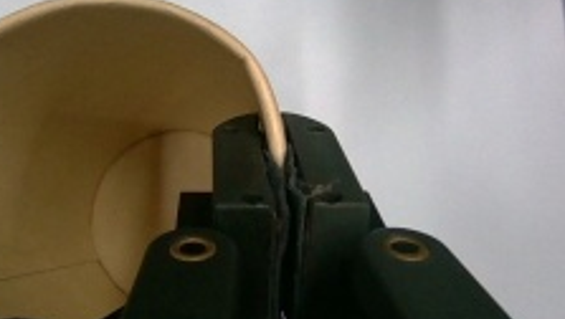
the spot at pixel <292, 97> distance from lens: 42 cm.
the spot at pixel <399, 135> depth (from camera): 41 cm.
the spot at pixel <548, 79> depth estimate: 42 cm.
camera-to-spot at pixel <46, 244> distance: 16 cm.
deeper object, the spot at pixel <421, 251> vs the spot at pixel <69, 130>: The spot at pixel <69, 130>.
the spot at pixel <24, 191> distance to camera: 15 cm.
